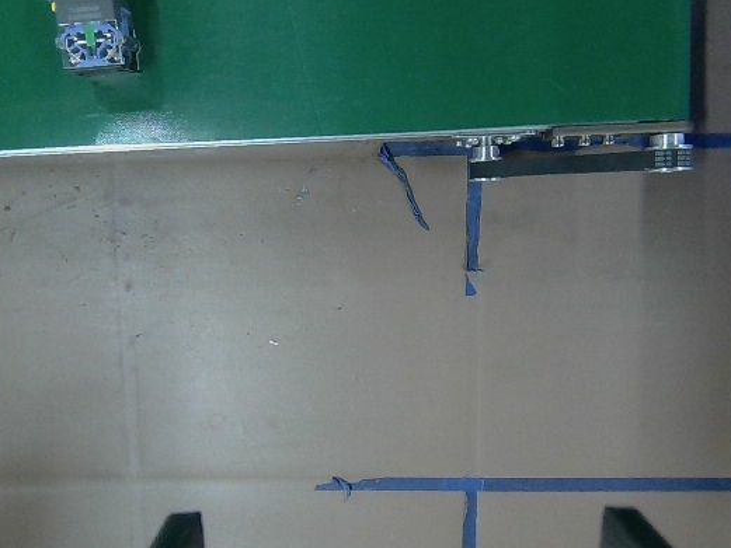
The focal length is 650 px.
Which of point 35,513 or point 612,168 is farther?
point 35,513

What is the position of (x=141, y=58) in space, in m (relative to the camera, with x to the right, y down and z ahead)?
(-0.131, -0.126, 0.381)

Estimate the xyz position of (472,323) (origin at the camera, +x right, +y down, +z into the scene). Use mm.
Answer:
(75, 35, 459)

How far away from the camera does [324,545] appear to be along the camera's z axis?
47.7 cm

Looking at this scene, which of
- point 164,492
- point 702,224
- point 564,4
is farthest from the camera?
point 164,492

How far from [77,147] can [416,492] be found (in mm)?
324

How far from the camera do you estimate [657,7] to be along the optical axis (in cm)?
36.8

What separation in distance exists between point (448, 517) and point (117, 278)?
29.5cm

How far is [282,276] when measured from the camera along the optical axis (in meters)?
0.460

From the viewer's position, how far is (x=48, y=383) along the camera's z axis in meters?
0.472

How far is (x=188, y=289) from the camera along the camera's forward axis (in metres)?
0.462

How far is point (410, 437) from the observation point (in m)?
0.467

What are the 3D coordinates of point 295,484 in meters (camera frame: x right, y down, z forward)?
(-0.051, 0.154, 0.473)

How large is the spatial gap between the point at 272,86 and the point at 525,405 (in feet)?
0.902

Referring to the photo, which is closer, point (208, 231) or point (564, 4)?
point (564, 4)

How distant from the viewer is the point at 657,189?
1.463ft

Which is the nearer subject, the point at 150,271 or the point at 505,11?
the point at 505,11

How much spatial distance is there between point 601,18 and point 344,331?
252mm

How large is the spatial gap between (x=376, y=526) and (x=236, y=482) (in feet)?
0.354

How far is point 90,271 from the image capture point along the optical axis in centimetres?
46.3

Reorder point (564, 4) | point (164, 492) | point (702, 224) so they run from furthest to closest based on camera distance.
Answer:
point (164, 492) → point (702, 224) → point (564, 4)

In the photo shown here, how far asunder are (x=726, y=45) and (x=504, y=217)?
181mm

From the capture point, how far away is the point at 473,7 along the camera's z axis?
14.62 inches
